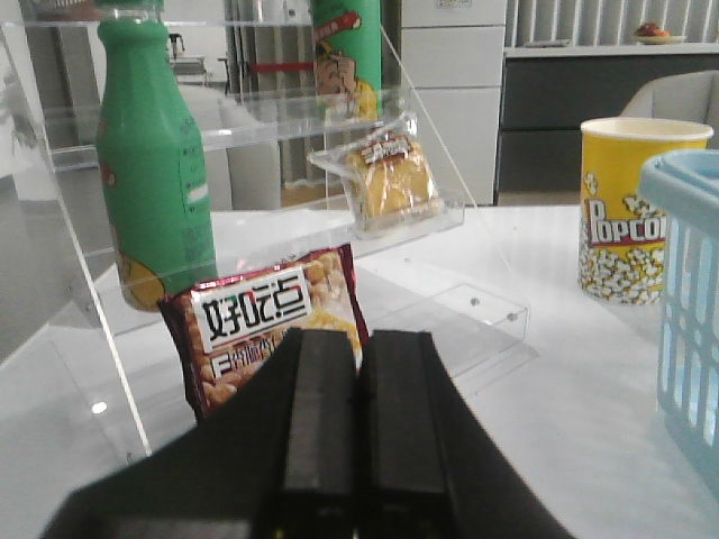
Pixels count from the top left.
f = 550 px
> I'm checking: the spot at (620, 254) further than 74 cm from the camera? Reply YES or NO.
NO
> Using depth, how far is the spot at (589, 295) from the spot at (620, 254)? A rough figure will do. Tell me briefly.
Straight line: 6 cm.
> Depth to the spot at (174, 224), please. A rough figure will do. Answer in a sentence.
Its depth is about 36 cm.
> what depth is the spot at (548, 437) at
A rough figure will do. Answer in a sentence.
Its depth is about 40 cm.
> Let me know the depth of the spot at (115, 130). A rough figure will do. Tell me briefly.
Maybe 34 cm.
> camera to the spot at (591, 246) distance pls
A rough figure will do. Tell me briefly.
About 59 cm.
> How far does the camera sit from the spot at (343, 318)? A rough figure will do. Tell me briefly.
Roughly 40 cm.
